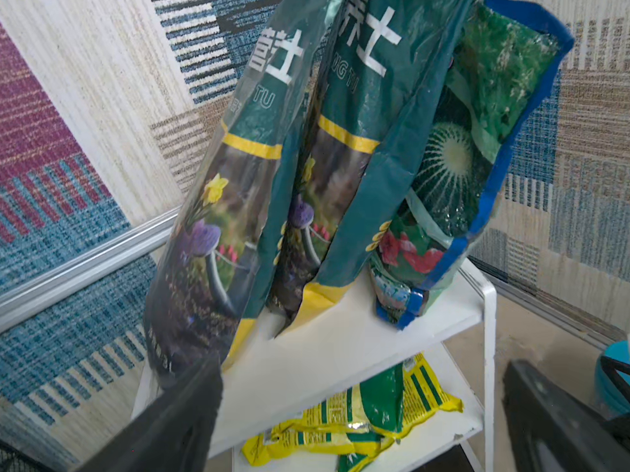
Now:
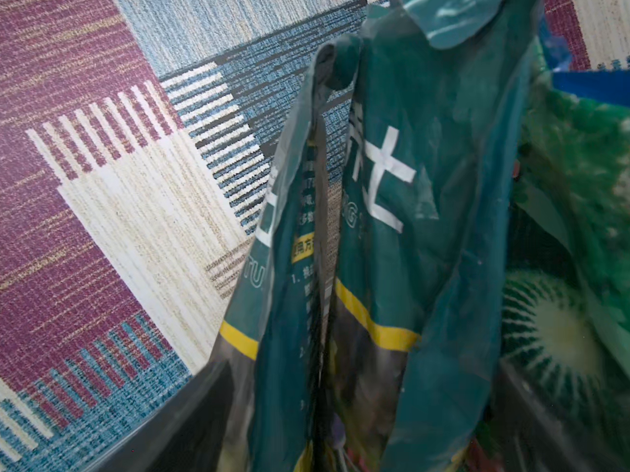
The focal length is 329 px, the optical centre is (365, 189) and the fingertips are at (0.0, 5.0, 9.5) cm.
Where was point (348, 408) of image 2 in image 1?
[319, 197]
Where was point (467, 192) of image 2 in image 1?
[431, 51]
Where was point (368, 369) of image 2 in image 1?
[341, 166]
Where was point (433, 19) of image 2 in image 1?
out of view
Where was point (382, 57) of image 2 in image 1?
out of view
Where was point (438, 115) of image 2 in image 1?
[423, 3]
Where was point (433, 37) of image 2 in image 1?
out of view
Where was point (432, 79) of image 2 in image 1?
out of view
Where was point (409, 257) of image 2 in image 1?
[386, 92]
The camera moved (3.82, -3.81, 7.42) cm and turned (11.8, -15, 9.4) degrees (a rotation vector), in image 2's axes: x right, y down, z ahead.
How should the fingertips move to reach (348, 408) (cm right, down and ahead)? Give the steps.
In image 1: (319, 197)
Lens distortion: small, but non-square pixels can throw off triangulation
Estimated depth ≈ 14.2 cm
Right of the camera ≈ -0.7 cm
Down from the camera ≈ 8.9 cm
From the fingertips = (right, down, depth) - fingertips = (-0.7, 8.9, 14.2) - (0.0, 5.0, 9.5) = (-0.7, 3.9, 4.7) cm
Between the fingers? no
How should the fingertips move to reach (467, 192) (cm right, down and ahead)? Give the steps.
In image 1: (431, 51)
Lens distortion: small, but non-square pixels can throw off triangulation
Estimated depth ≈ 8.4 cm
Right of the camera = (x - centre x) × depth / focal length = (467 - 365) × 8.4 / 329 = 2.6 cm
Down from the camera = (y - centre y) × depth / focal length = (192 - 189) × 8.4 / 329 = 0.1 cm
From the fingertips = (right, down, depth) - fingertips = (2.6, 0.1, 8.4) - (0.0, 5.0, 9.5) = (2.6, -4.9, -1.1) cm
Between the fingers? no
